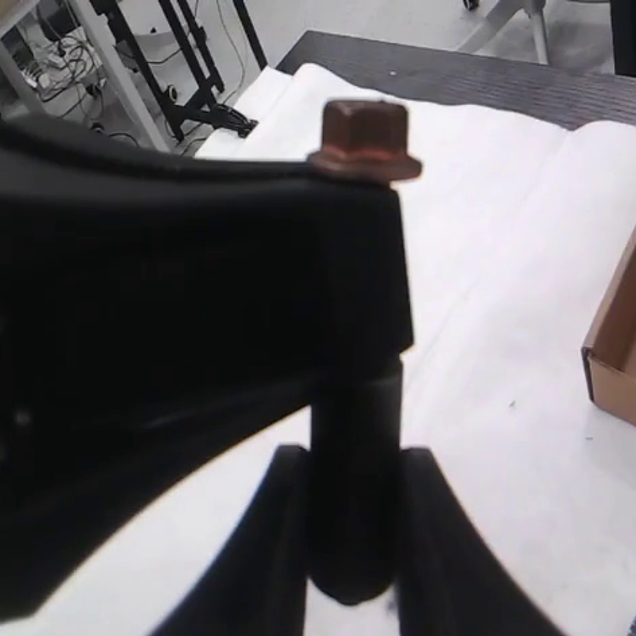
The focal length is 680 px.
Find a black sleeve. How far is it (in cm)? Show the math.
Location: (358, 496)
Edge pixels: (349, 604), (361, 384)
Size in pixels = sqrt((361 - 349)^2 + (604 - 384)^2) = 220 px
Real size ≈ 3.8 cm
Depth = focal length * real size / size in pixels = 680 * 3.8 / 220 = 11.7 cm
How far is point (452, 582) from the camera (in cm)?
8.6
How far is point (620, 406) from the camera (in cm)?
34.3
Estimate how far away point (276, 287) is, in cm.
8.6
